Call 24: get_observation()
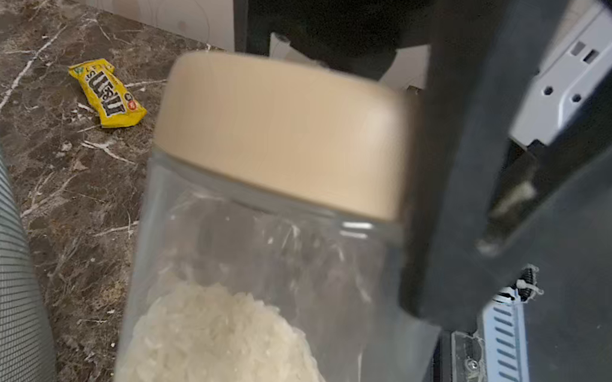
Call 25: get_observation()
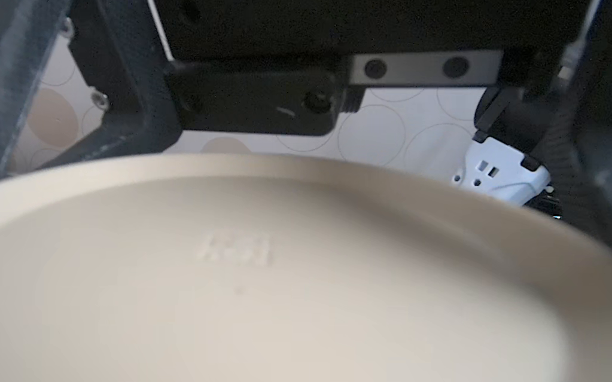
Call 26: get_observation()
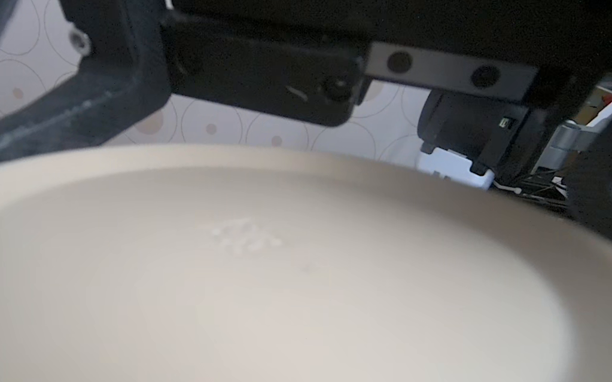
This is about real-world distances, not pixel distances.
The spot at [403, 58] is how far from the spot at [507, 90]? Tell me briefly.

About 2.4 centimetres, straight-line.

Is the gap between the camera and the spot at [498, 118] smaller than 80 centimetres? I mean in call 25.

Yes

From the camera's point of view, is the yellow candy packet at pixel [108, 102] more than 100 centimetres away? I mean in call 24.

No

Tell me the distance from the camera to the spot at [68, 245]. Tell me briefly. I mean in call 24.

Estimated at 35.0 centimetres.

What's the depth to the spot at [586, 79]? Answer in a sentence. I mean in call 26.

The spot at [586, 79] sits about 10.1 centimetres away.

